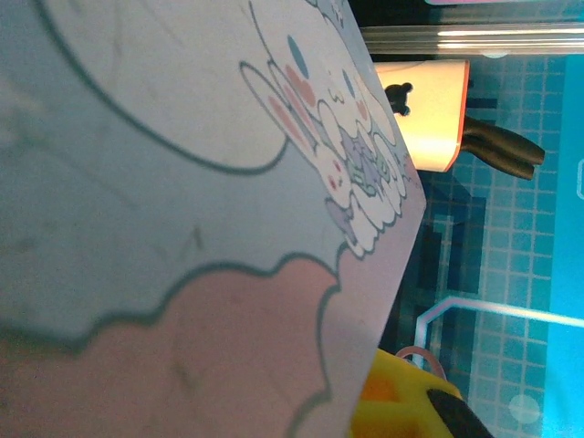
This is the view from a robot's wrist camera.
How far back from the lens is the spot at (500, 124)?
The camera is 664mm from the spot at (500, 124).
What's the camera depth reading for the spot at (537, 297)?
Roughly 597mm from the viewpoint.
How far is the spot at (511, 395) from where the picture was taken?
About 581mm.
is the spot at (430, 297) closer than 1300mm to the camera
Answer yes or no.
Yes.
distance camera the spot at (570, 146)
Its depth is about 626mm.
What distance is the spot at (461, 225) from the camera at?
649mm, roughly.
Tell me the distance from the camera to the spot at (423, 233).
I'd say 665mm.
Compute the norm of the vector from the spot at (423, 233) to the spot at (500, 124).
Approximately 252mm.
